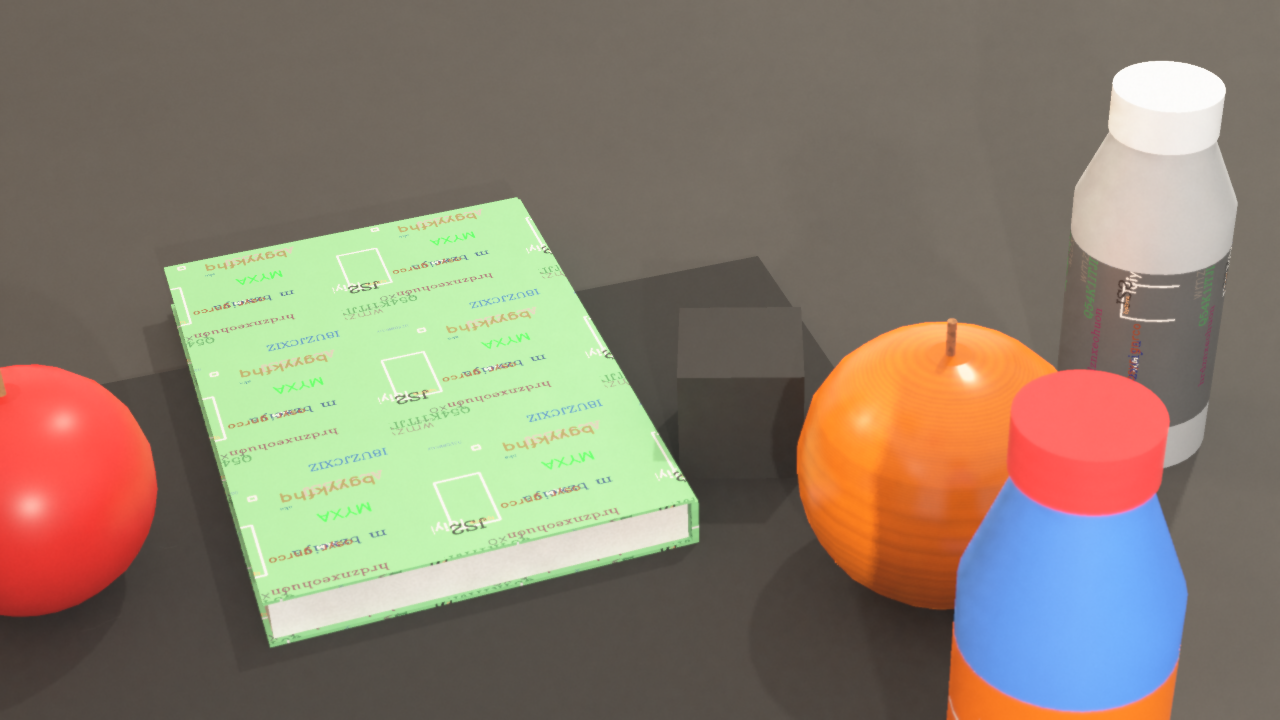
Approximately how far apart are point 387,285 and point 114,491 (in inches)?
6.00

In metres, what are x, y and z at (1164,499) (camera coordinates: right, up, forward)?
(0.151, -0.040, 0.611)

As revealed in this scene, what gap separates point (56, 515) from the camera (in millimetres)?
547

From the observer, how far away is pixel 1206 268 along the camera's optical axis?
58.6 cm

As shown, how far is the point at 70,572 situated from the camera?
555mm

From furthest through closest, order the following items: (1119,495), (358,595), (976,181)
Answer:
1. (976,181)
2. (358,595)
3. (1119,495)

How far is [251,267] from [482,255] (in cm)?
7.6

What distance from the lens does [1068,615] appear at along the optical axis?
0.412m

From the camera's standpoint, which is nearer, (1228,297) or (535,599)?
(535,599)

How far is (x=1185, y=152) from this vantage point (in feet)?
1.872

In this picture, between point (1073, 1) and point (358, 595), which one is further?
point (1073, 1)

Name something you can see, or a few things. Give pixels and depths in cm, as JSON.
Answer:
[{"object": "bottle", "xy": [1153, 245], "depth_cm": 57.9}]

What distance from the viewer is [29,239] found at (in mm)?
753

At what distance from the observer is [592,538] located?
0.588 meters

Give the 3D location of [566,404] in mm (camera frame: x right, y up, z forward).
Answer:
(-22, -13, 629)

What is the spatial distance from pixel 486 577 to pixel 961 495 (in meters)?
0.137

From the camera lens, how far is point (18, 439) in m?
0.548

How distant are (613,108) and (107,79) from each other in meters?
0.208
